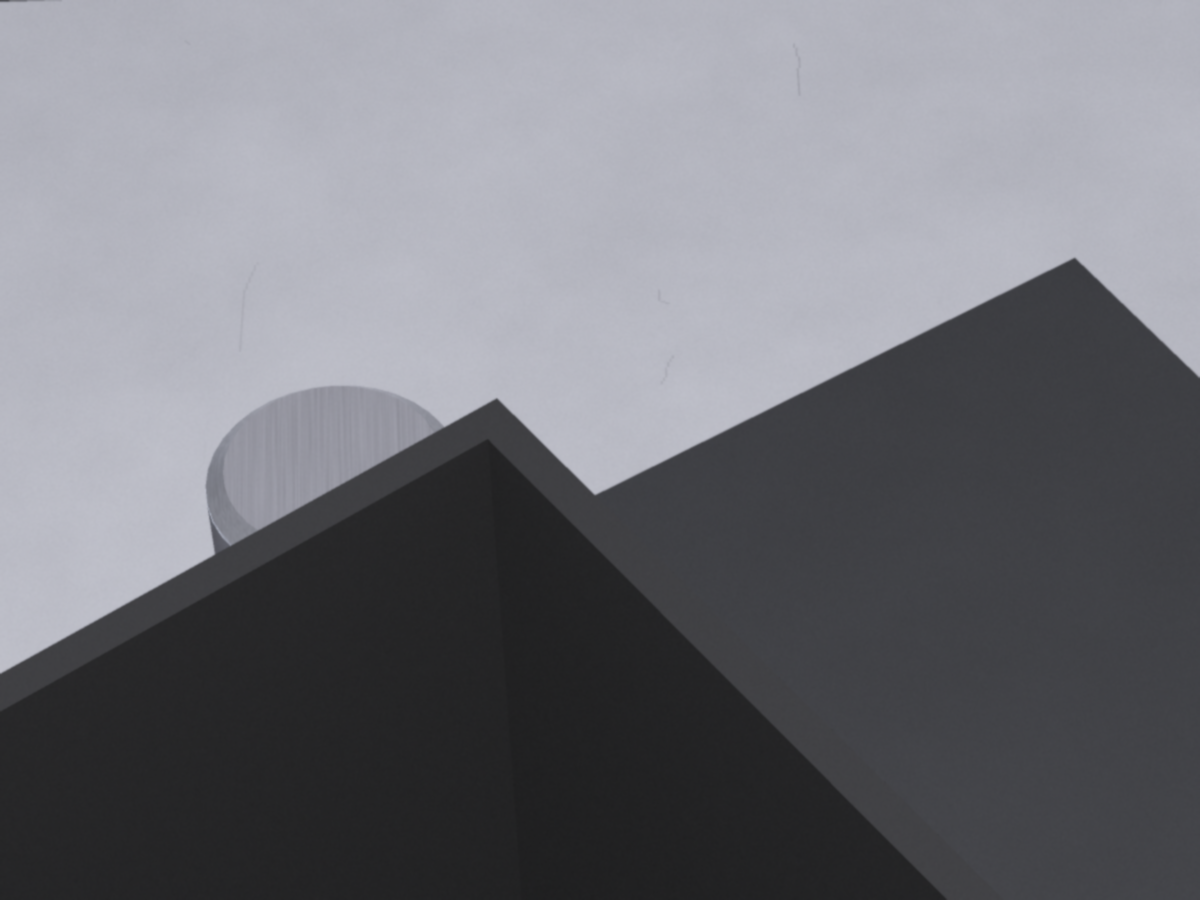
Order the point at (1024, 513) and the point at (529, 108) by distance to the camera: which is closest? point at (1024, 513)
How far into the scene is the point at (368, 375), counting from the camera, in cm? Leave out the unit. 99.8
Determine whether the point at (1135, 473) is located at a distance greater than 200 cm from the camera. No
